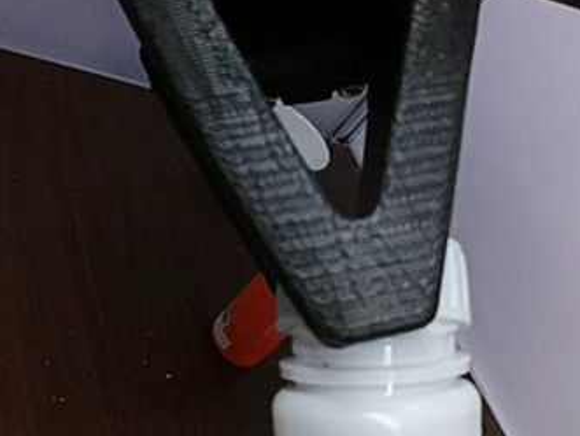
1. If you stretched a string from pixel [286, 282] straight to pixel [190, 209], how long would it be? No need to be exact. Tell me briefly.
Straight line: 0.54 m.
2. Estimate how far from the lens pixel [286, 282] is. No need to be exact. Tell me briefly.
Roughly 0.07 m from the viewpoint.
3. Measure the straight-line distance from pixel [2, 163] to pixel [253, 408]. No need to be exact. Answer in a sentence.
It's about 0.30 m.
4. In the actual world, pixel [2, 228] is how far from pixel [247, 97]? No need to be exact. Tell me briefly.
About 0.43 m, straight-line.
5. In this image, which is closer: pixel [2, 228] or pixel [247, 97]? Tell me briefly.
pixel [247, 97]
